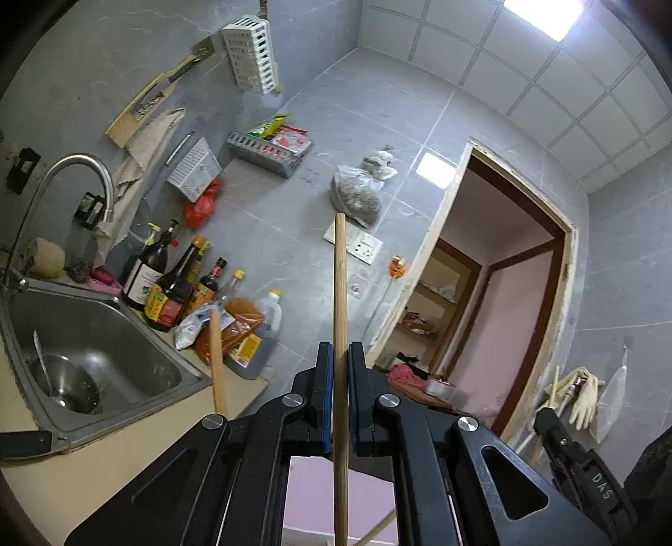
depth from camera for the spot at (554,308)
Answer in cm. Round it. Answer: 86
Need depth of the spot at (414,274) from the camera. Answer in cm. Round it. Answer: 80
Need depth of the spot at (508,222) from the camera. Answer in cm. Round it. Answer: 168
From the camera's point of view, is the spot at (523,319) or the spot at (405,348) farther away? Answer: spot at (405,348)
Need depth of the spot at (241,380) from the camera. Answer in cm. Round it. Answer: 60
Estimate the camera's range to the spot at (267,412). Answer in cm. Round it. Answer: 7
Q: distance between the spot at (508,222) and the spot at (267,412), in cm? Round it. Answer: 218
